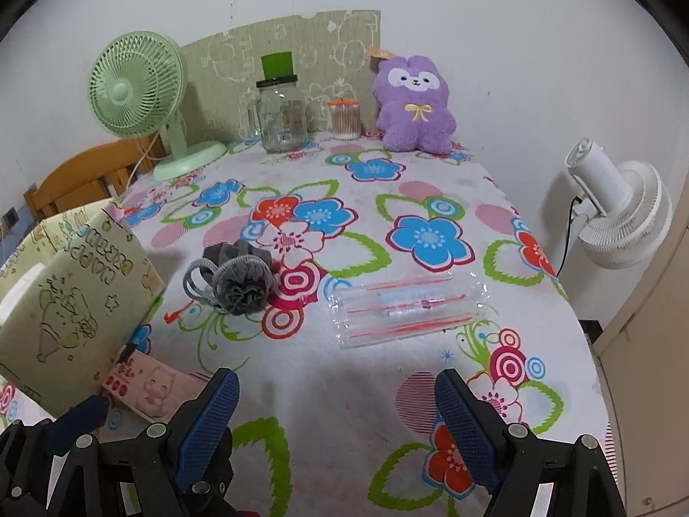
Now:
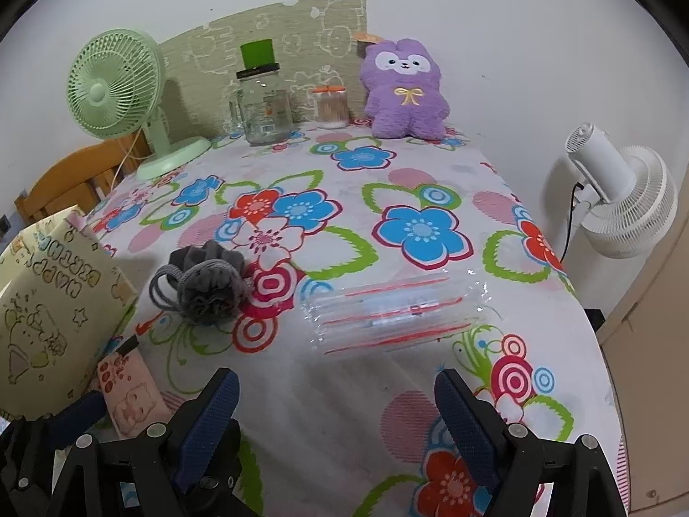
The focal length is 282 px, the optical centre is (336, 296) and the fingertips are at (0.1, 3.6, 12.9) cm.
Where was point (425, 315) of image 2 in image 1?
[433, 309]
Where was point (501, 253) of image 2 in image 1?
[499, 259]
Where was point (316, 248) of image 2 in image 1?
[336, 251]
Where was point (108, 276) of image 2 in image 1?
[139, 266]
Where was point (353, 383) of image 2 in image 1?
[372, 364]
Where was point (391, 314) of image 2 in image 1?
[405, 306]
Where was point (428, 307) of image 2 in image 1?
[436, 302]
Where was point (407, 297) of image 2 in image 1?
[418, 293]
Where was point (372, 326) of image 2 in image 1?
[388, 316]
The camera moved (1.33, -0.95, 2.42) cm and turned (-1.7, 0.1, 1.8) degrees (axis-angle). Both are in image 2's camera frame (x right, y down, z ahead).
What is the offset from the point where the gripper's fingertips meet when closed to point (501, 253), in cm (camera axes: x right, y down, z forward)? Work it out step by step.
Same point in image 1: (499, 259)
Lens distortion: too large to triangulate
Depth by eye ~ 19.4 cm
Right of the camera ~ 13.1 cm
Down from the camera ~ -3.4 cm
From the fingertips = (right, down, depth) - fingertips = (13.1, -3.4, 19.4) - (0.1, 3.6, 12.9) = (13.0, -7.0, 6.5) cm
Between the fingers? no
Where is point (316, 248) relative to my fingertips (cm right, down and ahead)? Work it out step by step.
Same point in image 1: (336, 251)
Lens distortion: small
With the camera's turn undone = (336, 251) rotated by (1.7, -0.1, -1.8) degrees = (334, 242)
Parallax in x = 334 - 316 = 18 px
Pixels from centre = 334 - 336 = -2 px
Depth = (focal length * move right - pixels from centre * move ahead) / parallax = (282 * 1.33 - (-2) * 2.42) / 18 = (375.06 - (-4.84)) / 18 = 379.9 / 18 = 21.1 cm
Right of the camera = (x - centre x) * depth / focal length = (316 - 336) * 21.1 / 282 = -1.5 cm
Down from the camera = (y - centre y) * depth / focal length = (248 - 296) * 21.1 / 282 = -3.6 cm
From the fingertips = (right, down, depth) - fingertips = (-1.5, -3.6, 21.1) - (0.1, 3.6, 12.9) = (-1.6, -7.2, 8.2) cm
Between the fingers? no
